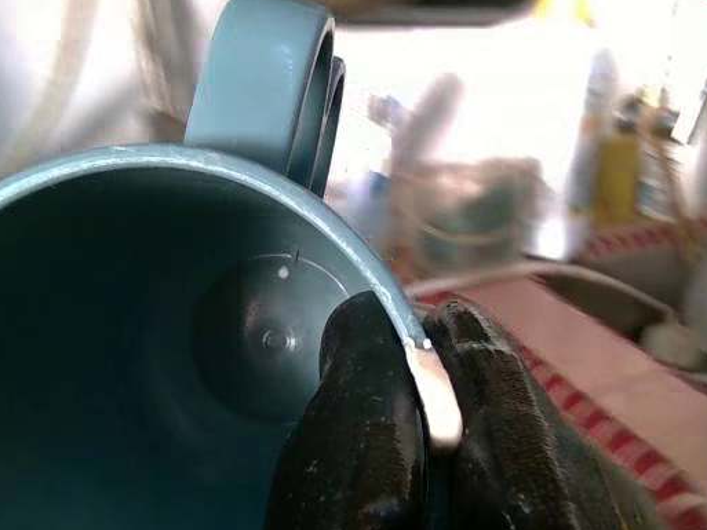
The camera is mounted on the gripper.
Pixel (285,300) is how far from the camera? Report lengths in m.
0.149

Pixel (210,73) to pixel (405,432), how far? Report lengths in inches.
2.5

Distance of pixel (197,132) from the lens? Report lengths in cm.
8.8

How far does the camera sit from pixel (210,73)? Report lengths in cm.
8.9

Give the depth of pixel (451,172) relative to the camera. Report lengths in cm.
47.5

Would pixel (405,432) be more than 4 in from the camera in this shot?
No

